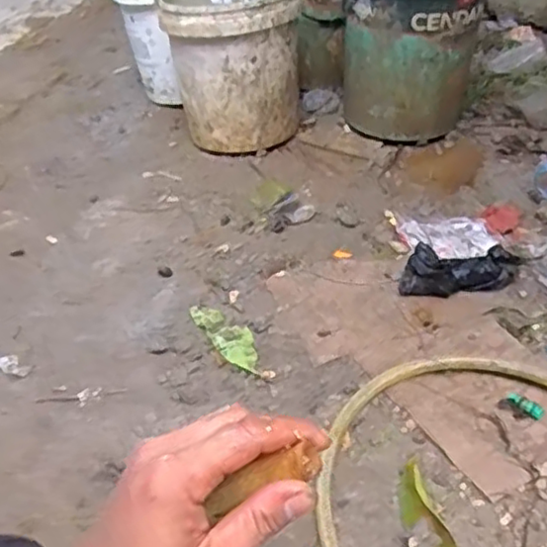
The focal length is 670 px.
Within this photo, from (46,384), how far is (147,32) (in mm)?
1013

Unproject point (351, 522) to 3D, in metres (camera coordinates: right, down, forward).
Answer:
(0.094, 0.301, 0.830)

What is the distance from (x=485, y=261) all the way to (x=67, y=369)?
70.2 centimetres

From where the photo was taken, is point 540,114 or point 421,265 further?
point 540,114

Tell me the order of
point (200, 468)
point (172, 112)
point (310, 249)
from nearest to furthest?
1. point (200, 468)
2. point (310, 249)
3. point (172, 112)

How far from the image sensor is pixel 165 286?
3.871ft

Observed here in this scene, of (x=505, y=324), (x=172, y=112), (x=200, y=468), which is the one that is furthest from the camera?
(x=172, y=112)

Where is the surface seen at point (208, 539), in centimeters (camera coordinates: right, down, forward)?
(-3.2, 12.8, 32.7)

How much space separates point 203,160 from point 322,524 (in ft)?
3.143

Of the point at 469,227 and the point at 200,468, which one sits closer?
the point at 200,468

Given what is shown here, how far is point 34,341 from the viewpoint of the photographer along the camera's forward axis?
3.613ft

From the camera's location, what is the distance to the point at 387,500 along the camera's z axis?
0.843 metres

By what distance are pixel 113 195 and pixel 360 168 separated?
552 millimetres

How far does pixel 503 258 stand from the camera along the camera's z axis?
1165 mm

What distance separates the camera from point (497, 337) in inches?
41.14

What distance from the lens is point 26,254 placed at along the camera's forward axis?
1.315 metres

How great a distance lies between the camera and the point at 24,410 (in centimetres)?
100.1

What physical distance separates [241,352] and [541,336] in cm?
45.6

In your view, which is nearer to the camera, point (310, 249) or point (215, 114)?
point (310, 249)

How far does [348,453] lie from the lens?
35.44 inches

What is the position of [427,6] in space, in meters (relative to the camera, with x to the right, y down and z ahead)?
(0.301, -0.524, 1.324)

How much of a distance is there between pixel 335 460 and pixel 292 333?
9.48 inches

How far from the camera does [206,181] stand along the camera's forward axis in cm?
146.9
